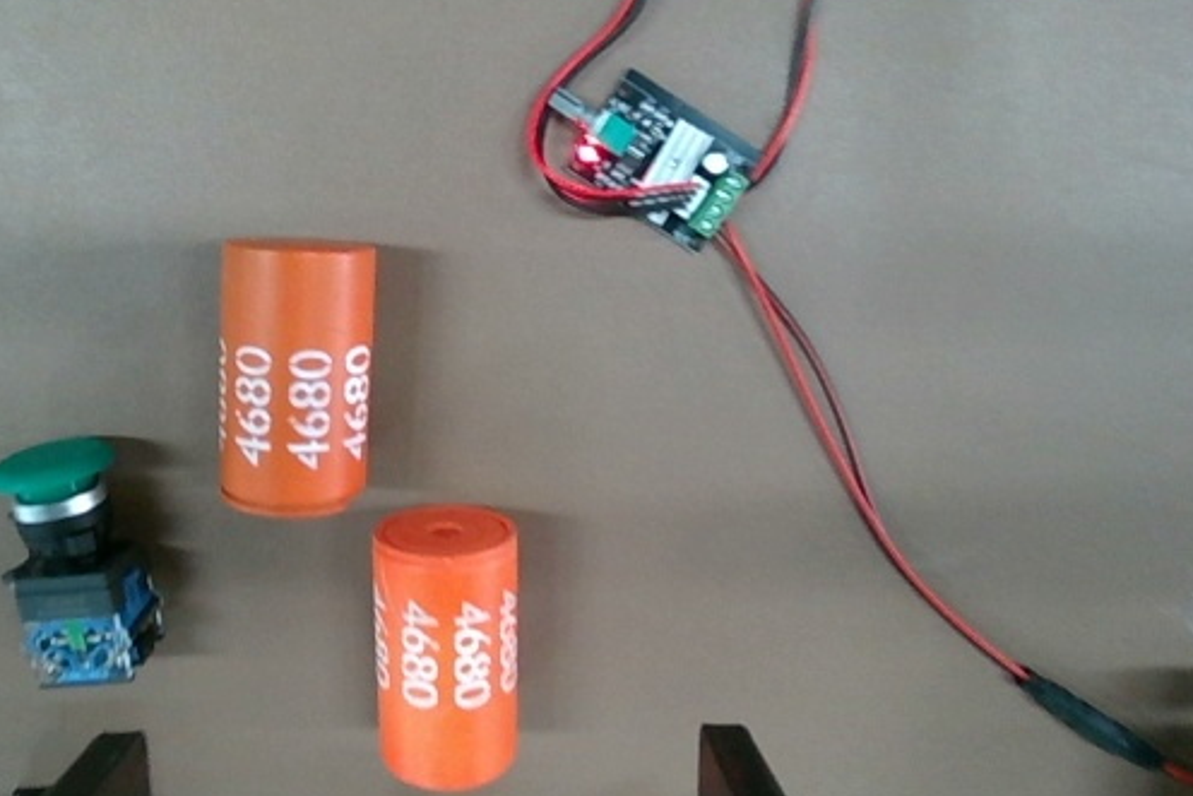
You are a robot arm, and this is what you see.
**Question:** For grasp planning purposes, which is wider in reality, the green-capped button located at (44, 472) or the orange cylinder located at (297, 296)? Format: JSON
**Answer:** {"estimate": "orange cylinder"}

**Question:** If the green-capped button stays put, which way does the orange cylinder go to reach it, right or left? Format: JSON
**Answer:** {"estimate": "left"}

